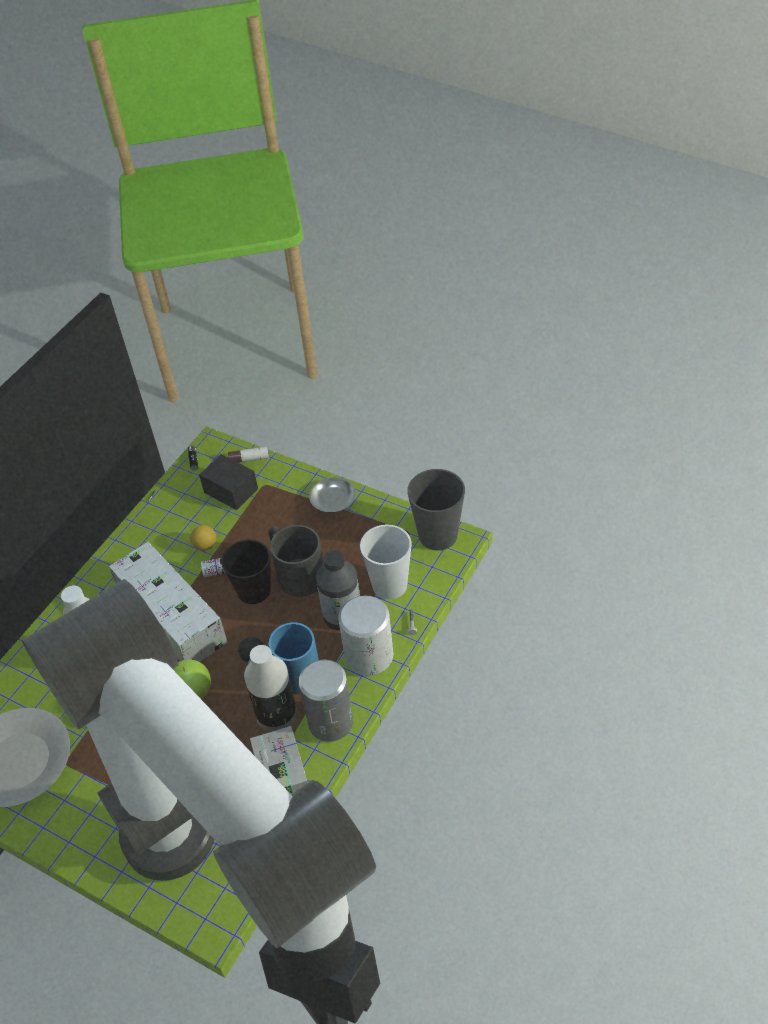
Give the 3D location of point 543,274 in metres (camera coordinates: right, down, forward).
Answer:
(0.465, -0.692, 3.289)

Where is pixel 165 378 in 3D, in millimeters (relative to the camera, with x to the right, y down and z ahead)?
(-575, -351, 2972)

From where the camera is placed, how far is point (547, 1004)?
77.89 inches

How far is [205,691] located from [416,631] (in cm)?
33.0

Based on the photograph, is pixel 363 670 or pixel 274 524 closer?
pixel 363 670

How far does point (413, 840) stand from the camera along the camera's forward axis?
7.186ft

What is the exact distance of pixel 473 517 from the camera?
2709 millimetres

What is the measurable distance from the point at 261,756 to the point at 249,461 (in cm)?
60.2

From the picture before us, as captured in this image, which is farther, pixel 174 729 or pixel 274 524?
pixel 274 524

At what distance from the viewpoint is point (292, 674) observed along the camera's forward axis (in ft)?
5.386

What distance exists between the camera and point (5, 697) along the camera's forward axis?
67.46 inches

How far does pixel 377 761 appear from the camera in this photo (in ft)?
7.563

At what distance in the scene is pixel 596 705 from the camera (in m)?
2.356

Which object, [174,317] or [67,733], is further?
[174,317]

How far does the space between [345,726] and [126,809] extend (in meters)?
0.345

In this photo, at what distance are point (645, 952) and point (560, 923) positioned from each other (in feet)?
0.513

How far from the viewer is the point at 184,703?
39.09 inches

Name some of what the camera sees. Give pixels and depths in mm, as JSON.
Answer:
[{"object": "bottle", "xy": [335, 586], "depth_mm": 1674}, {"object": "can", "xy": [326, 700], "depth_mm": 1539}]
